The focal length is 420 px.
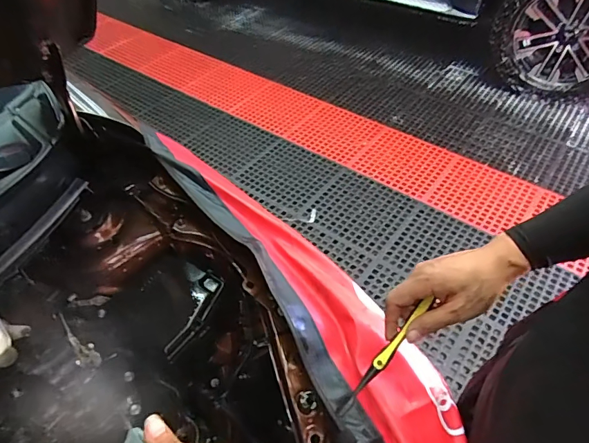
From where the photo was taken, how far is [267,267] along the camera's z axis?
22.73 inches

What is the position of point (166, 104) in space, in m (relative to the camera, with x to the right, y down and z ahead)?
(-0.705, -0.648, 2.309)

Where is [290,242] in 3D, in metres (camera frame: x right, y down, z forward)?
(-0.007, 0.032, 0.627)

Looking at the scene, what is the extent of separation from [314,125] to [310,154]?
0.732 feet

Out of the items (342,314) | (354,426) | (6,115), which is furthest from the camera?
(6,115)

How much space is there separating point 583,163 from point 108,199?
6.525 ft

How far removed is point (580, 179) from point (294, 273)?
174.6 cm

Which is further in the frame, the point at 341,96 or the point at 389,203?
the point at 341,96

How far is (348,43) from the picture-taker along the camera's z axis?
2.55 meters

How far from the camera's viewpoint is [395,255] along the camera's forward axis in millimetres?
1617

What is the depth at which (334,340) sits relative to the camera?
574 mm

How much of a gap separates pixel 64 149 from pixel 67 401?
401mm

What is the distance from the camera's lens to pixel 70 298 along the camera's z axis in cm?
66.0

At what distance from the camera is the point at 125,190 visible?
723 mm

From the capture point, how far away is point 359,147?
1.99m

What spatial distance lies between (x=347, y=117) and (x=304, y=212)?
26.92 inches

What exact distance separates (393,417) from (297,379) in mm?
130

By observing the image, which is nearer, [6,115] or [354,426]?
[354,426]

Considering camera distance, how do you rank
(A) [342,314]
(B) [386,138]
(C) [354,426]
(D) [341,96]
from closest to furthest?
(C) [354,426] < (A) [342,314] < (B) [386,138] < (D) [341,96]

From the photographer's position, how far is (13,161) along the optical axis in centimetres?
61.5

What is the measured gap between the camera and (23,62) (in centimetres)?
53.4

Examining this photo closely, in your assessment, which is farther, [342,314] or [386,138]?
[386,138]

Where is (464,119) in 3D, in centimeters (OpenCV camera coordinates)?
(85.2, -51.0, 208.8)
